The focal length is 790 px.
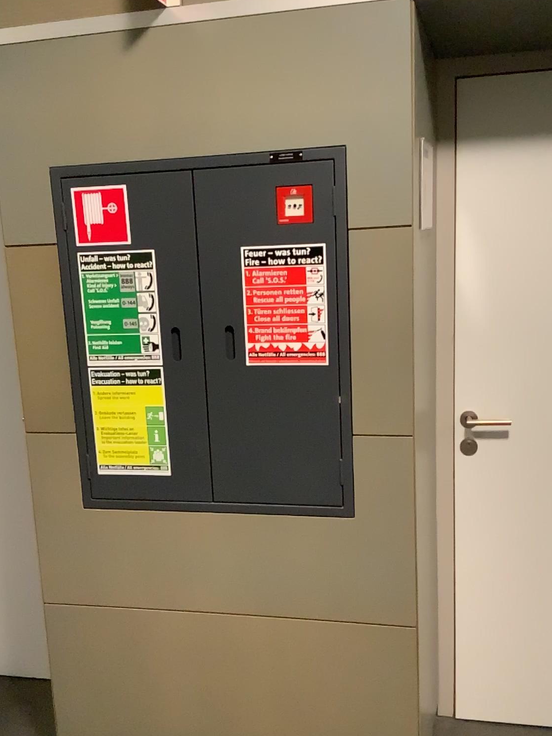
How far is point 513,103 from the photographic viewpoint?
2.22m

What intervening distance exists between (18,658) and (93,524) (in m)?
1.07

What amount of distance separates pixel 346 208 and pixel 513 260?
27.3 inches

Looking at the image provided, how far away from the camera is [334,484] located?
201cm

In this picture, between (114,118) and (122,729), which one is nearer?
(114,118)

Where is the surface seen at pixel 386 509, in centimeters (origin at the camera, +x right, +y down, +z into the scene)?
(28, 36, 201)

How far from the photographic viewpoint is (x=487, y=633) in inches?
99.1

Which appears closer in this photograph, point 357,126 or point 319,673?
point 357,126

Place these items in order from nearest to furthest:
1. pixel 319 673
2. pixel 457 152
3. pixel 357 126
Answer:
1. pixel 357 126
2. pixel 319 673
3. pixel 457 152

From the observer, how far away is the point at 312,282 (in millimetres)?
1926

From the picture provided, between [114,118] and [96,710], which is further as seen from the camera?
[96,710]

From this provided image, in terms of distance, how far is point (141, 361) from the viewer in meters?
2.05

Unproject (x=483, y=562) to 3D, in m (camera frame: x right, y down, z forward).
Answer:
(0.65, 0.60, 2.48)

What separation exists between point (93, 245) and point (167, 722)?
1.36 meters

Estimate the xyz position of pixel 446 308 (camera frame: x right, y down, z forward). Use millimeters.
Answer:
(505, -175, 2366)

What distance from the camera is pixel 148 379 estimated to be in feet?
6.74

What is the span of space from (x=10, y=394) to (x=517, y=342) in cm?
168

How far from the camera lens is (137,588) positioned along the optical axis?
2179 mm

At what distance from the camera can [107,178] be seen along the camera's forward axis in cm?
197

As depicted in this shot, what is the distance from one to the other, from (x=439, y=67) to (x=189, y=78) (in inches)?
29.8

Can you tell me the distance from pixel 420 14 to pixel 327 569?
54.5 inches

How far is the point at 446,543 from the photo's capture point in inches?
98.6

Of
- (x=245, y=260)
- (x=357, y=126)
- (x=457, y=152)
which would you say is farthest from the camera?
(x=457, y=152)
